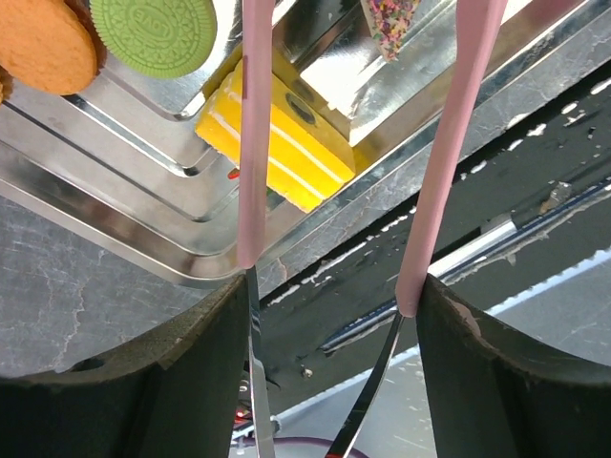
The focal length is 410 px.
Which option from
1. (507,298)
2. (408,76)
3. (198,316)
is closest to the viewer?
(198,316)

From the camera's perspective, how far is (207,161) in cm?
21.3

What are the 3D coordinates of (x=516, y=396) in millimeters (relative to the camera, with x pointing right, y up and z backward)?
(33, -26, -61)

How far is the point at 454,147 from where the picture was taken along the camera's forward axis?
0.354 feet

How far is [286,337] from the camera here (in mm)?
313

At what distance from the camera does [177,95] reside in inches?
7.45

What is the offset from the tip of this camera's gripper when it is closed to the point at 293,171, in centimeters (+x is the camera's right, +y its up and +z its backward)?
(-1.5, 4.5, -3.5)

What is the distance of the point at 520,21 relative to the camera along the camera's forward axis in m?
0.164

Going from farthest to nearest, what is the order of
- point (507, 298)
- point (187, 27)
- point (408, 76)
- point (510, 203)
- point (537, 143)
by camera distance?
point (507, 298)
point (510, 203)
point (537, 143)
point (408, 76)
point (187, 27)

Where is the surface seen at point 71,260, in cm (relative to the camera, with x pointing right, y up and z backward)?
(-14.1, -1.9, -26.0)

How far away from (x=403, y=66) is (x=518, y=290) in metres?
0.185

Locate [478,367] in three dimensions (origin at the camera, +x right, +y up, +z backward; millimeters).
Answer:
(34, -27, -78)

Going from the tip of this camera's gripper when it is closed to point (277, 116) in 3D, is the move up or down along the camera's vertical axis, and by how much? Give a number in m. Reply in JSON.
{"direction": "up", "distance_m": 0.064}

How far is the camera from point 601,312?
0.296 metres

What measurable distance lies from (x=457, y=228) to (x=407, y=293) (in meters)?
0.128

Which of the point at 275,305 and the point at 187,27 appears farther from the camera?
the point at 275,305

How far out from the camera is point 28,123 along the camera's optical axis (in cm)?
19.9

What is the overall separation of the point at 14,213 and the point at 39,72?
95 mm

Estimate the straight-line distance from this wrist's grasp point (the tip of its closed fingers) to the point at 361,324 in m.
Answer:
0.165

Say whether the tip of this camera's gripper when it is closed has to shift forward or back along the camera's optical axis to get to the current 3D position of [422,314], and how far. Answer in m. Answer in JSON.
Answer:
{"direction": "back", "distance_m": 0.022}

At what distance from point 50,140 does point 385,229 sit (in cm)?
17.9

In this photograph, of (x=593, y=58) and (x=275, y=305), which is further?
(x=275, y=305)

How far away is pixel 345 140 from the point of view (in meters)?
0.199

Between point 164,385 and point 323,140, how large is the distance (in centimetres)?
12.8

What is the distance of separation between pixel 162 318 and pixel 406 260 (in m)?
0.224

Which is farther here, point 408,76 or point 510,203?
point 510,203

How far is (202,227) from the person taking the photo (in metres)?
0.243
